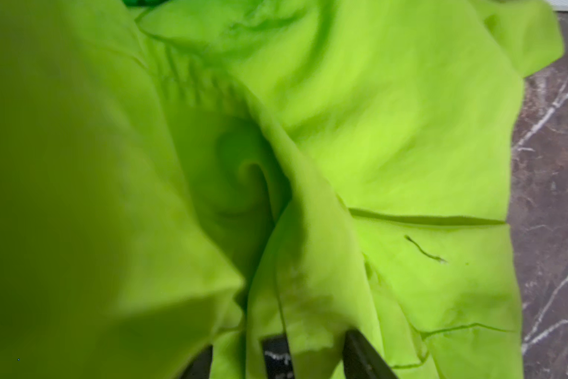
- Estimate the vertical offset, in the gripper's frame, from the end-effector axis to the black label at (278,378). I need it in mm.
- Down: 7 mm.
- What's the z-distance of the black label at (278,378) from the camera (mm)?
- 91 mm.
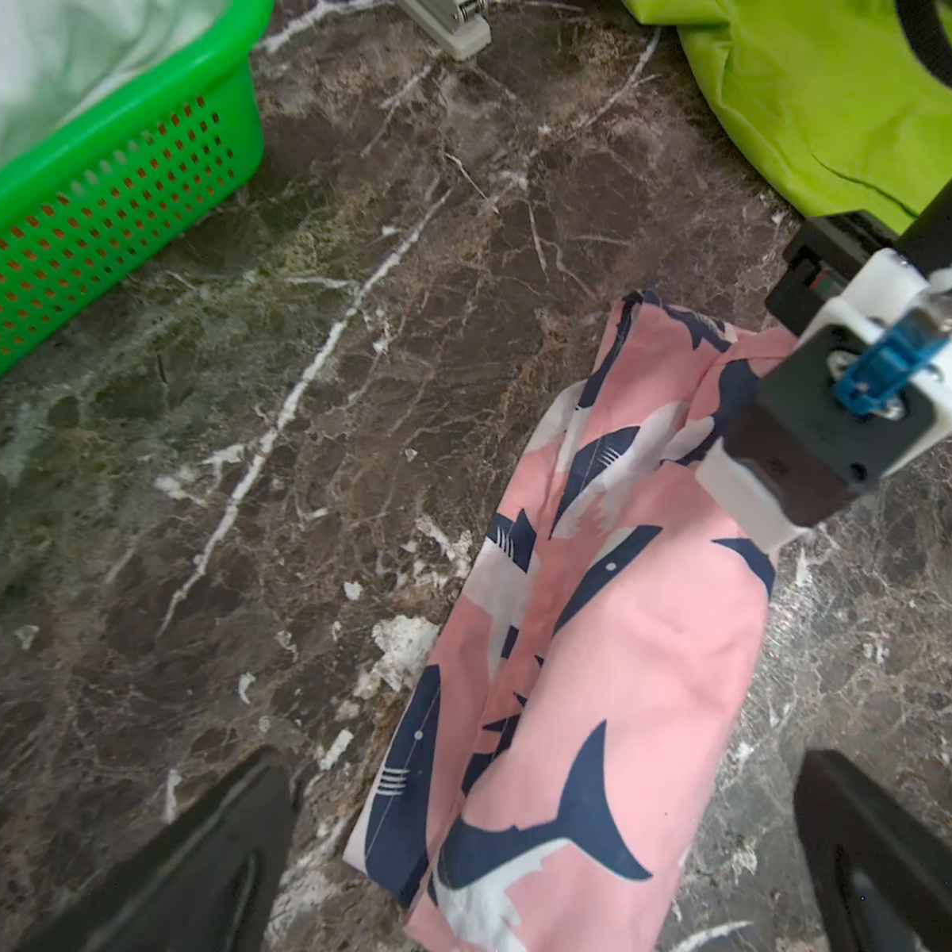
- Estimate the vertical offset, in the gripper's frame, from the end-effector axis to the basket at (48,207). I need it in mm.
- Up: 81 mm.
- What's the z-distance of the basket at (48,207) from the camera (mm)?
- 220 mm.
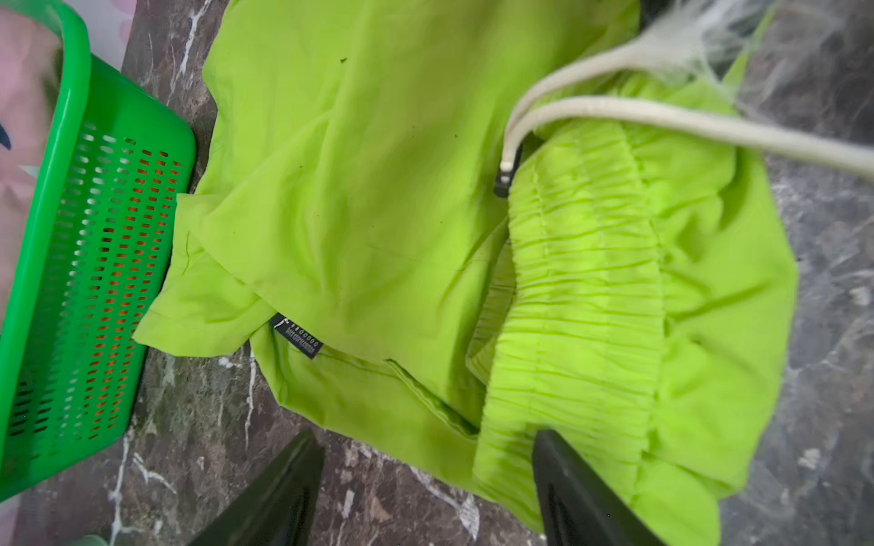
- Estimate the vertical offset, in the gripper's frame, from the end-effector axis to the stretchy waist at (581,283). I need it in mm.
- Up: 41 mm.
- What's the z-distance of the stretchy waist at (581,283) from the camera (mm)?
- 97 mm.
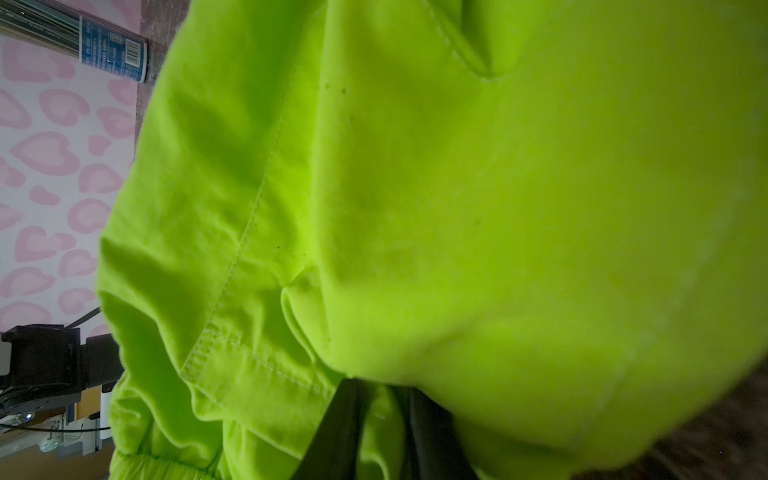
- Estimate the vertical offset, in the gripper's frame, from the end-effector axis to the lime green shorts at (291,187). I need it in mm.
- Up: 60 mm.
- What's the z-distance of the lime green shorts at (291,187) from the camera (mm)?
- 98 mm.
